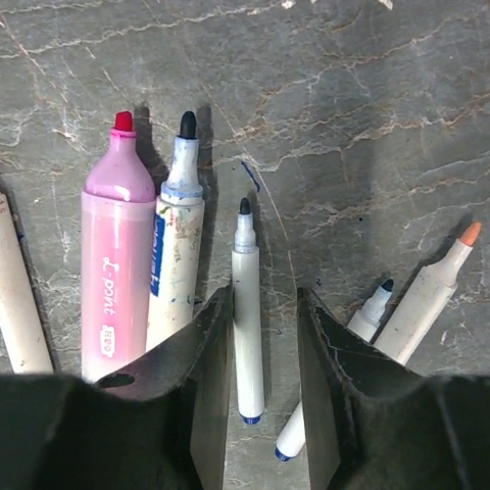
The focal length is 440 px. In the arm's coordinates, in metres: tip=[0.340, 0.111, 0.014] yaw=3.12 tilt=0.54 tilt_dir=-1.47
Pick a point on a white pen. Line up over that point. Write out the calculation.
White pen: at (246, 254)
Spot straight below the gripper: (265, 294)
Error right in the image ≈ -0.005 m
Error up in the image ≈ 0.016 m
Image right, in the arm's axes = (cos(yaw), sin(yaw)) = (cos(3.12), sin(3.12)) = (-1.000, 0.022)
Image up, in the arm's axes = (-sin(yaw), cos(yaw)) = (-0.022, -1.000)
Move = error right * image right + error up * image up = -0.005 * (-1.000, 0.022) + 0.016 * (-0.022, -1.000) = (0.005, -0.016) m
Goal = tip + move = (0.340, 0.111) + (0.005, -0.016) = (0.345, 0.095) m
Distance to move = sqrt(0.005^2 + (-0.016)^2) = 0.017 m
Already lined up (within 0.02 m)? 0.017 < 0.02, so yes
